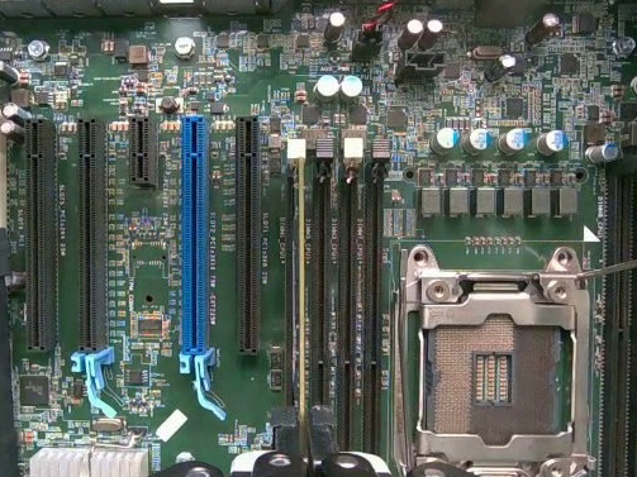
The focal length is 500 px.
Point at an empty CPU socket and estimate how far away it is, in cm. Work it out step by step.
Location: (495, 376)
Opposite edges: (421, 376), (587, 372)
Apparent size = sqrt((587 - 421)^2 + (376 - 372)^2) = 166 px
Real size: about 6.5 cm
Depth = focal length * real size / apparent size = 500 * 6.5 / 166 = 19.6 cm
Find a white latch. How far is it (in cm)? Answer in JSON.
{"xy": [296, 146], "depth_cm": 17.7}
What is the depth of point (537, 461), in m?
0.191
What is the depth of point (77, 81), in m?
0.198
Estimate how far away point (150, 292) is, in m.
0.199
